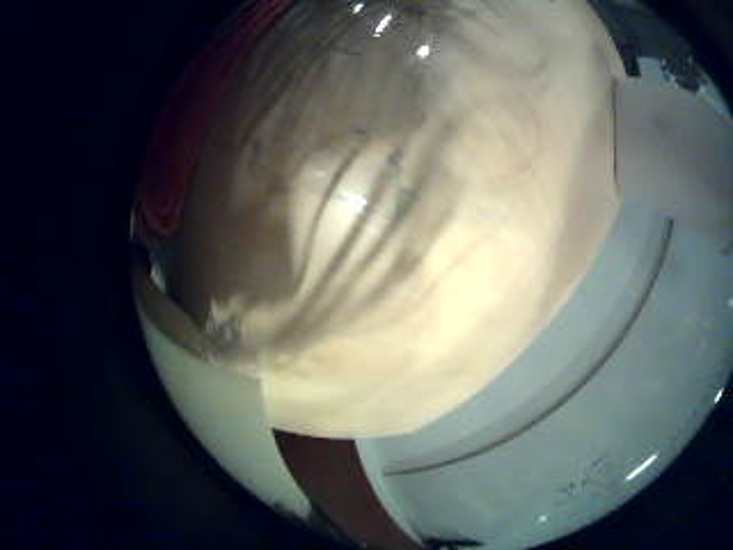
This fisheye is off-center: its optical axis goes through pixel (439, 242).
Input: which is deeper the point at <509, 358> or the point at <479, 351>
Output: the point at <509, 358>
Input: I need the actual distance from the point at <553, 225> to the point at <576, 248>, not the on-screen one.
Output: around 7.0 cm
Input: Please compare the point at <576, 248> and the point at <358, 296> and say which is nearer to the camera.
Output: the point at <358, 296>
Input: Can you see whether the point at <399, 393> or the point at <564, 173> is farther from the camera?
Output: the point at <399, 393>
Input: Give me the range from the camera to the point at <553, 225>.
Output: around 10.4 cm
